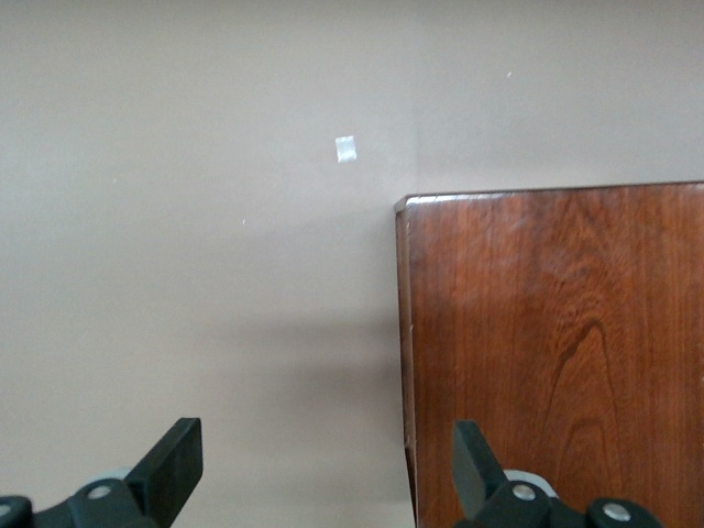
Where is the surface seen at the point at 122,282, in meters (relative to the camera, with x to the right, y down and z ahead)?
(-0.319, 0.018, 0.580)

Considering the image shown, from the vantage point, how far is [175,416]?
0.60 meters

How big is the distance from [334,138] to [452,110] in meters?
0.15

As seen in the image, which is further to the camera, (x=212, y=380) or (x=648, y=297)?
(x=212, y=380)

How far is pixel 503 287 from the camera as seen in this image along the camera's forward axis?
1.172ft

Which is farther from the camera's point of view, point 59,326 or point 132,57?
point 59,326

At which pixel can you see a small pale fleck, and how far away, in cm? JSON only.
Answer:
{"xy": [347, 149], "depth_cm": 55.0}

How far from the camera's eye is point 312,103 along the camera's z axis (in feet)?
1.79

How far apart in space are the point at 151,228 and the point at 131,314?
0.12m

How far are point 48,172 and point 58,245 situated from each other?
99 mm

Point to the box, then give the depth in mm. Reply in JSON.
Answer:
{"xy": [550, 352], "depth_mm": 363}

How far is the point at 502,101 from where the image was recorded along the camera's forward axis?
0.54m

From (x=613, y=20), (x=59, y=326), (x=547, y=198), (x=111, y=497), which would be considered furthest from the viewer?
(x=59, y=326)

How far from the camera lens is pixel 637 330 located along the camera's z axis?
0.36 metres

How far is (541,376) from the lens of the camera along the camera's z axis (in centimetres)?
36.5

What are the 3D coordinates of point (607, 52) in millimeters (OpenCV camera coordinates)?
(314, -270, 526)

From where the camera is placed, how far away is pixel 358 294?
1.875 feet

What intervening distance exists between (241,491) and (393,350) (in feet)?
0.99

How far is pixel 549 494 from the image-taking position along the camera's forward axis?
0.11m
